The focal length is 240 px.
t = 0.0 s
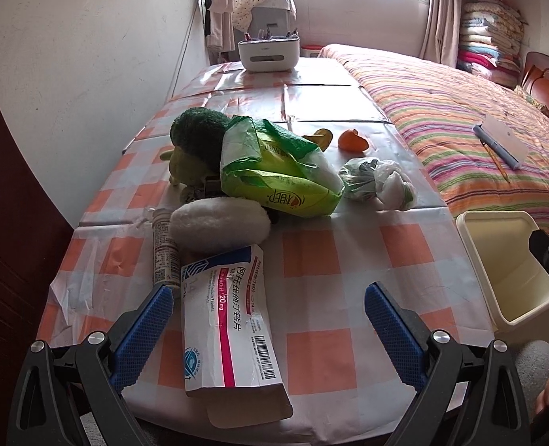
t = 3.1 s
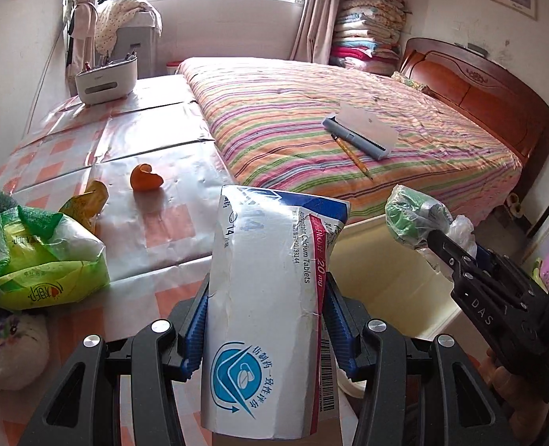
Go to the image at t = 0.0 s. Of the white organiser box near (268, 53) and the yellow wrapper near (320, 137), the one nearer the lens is the yellow wrapper.
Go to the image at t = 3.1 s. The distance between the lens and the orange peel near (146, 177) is 27.9 centimetres.
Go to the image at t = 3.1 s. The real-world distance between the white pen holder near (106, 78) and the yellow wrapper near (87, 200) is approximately 56.8 centimetres.
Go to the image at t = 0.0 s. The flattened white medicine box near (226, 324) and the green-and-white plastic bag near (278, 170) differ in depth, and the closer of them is the flattened white medicine box.
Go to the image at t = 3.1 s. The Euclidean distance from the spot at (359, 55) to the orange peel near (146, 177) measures 258.2 centimetres.
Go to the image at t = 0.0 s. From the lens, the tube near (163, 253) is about 22.6 centimetres away.
